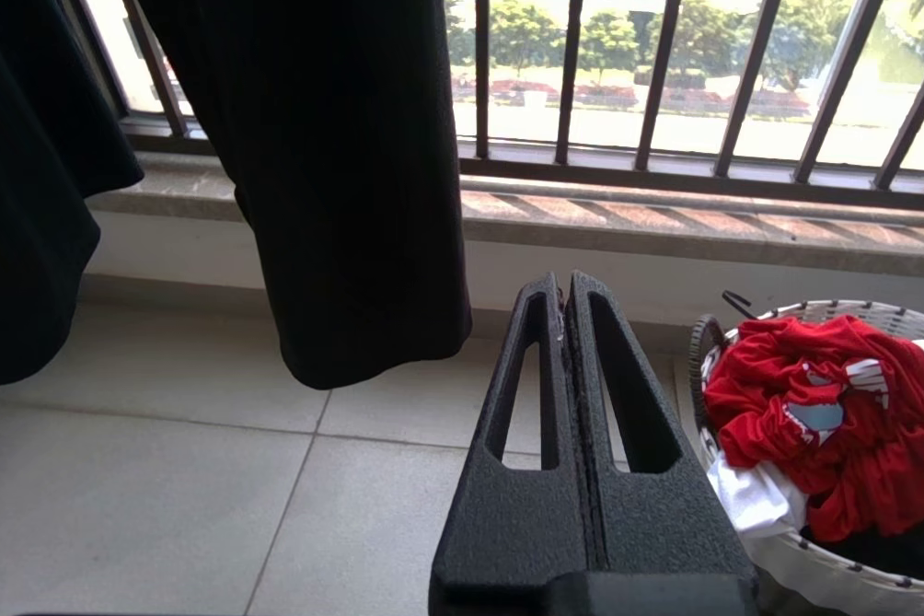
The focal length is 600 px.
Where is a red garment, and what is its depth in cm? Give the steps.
Location: (874, 469)
Endpoints: (771, 319), (904, 530)
Size in the image = √((904 - 771)² + (530 - 319)²) = 249 px
Actual size ≈ 21.8 cm
Depth = focal length · actual size / size in the image = 600 · 21.8 / 249 = 52.5 cm
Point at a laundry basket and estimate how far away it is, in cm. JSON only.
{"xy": [825, 591], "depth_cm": 55.1}
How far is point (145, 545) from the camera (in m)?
0.843
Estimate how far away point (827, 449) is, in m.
0.526
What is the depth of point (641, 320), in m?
1.066
